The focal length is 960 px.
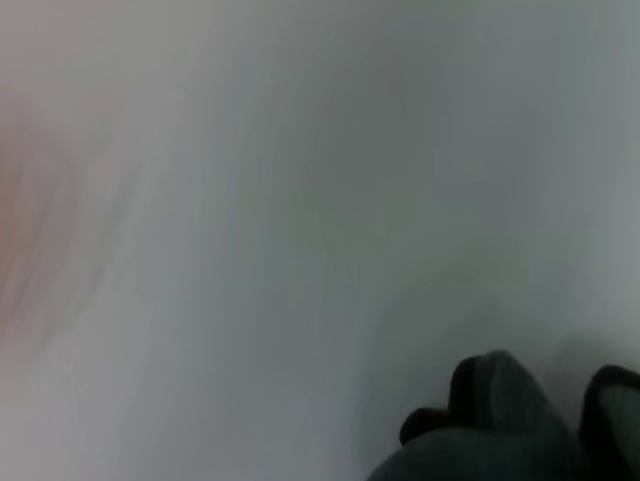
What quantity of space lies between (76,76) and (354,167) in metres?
0.10

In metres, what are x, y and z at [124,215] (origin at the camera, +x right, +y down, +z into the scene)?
(-0.067, -0.008, 0.326)

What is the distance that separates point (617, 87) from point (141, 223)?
16.2 centimetres

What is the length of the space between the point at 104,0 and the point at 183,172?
0.214ft

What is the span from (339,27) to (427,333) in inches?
4.18

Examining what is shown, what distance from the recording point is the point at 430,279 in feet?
1.05

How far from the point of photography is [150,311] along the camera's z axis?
0.33 meters

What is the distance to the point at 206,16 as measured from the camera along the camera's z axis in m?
0.32

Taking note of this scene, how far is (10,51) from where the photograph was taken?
0.33 m

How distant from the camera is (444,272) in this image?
32.0 centimetres

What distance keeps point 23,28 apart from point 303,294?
13.4 centimetres

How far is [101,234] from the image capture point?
0.33 metres

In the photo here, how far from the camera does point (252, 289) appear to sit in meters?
0.32

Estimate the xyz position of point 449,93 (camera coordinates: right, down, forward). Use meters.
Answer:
(0.042, -0.049, 0.319)

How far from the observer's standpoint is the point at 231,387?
324 mm

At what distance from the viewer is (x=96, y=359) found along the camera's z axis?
1.072ft

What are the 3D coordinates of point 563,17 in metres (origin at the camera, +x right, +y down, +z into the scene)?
(0.078, -0.072, 0.317)

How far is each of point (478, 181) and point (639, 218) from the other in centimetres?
5.2
